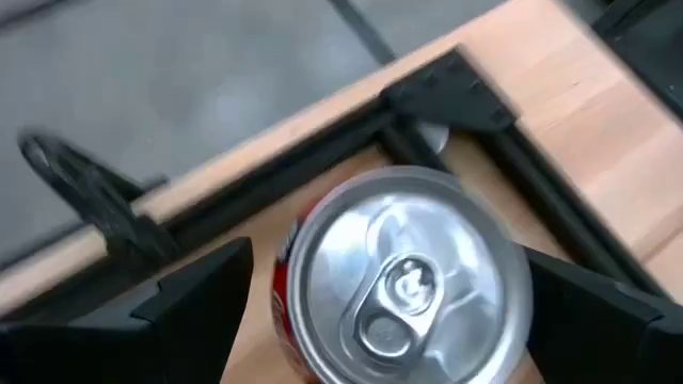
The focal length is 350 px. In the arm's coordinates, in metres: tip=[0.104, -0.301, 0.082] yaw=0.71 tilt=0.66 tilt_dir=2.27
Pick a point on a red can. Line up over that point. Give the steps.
Red can: pixel (400, 280)
Going straight down, the gripper lands at: (381, 250)
Error right in the image ≈ 0.000 m
Error up in the image ≈ -0.011 m
Image right, in the arm's axes = (cos(yaw), sin(yaw)) = (cos(0.71), sin(0.71)) = (0.758, 0.652)
Image up, in the arm's axes = (-sin(yaw), cos(yaw)) = (-0.652, 0.758)
Move = error right × image right + error up × image up = 0.000 × (0.758, 0.652) + (-0.011) × (-0.652, 0.758) = (0.007, -0.008) m
New position = tip + move = (0.104, -0.301) + (0.007, -0.008) = (0.111, -0.309) m
Distance to move = √(0.007² + (-0.008)²) = 0.011 m
Lined up already (within 0.02 m)? 0.011 < 0.02, so yes
